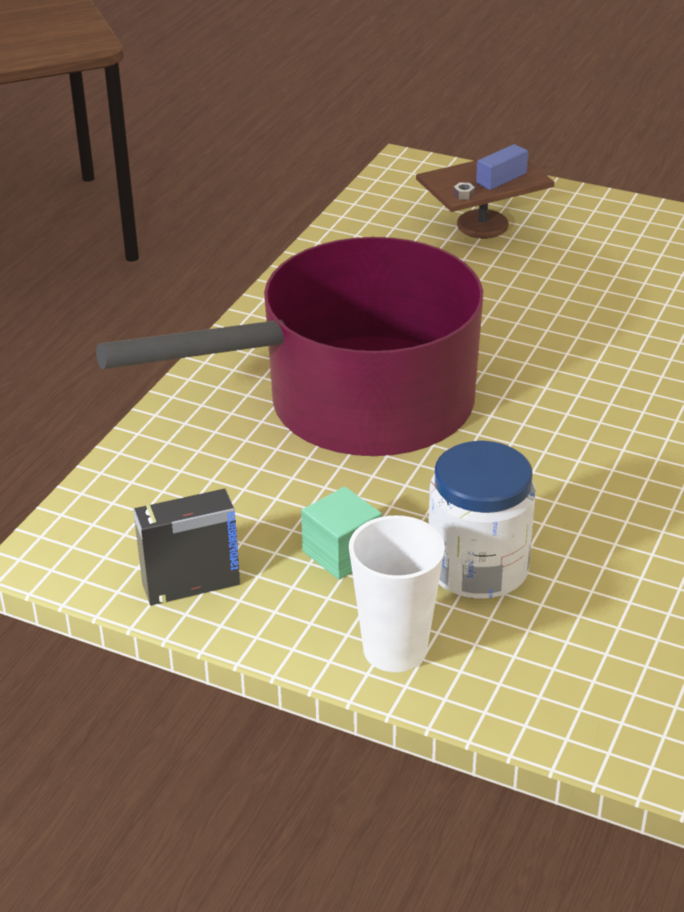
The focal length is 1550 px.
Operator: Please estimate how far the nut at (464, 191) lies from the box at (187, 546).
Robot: 2.0 ft
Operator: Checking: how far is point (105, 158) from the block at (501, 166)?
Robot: 6.9 ft
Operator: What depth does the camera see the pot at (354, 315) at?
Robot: 5.1 ft
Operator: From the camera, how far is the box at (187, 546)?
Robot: 4.0 ft
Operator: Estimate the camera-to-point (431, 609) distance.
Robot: 3.8 ft
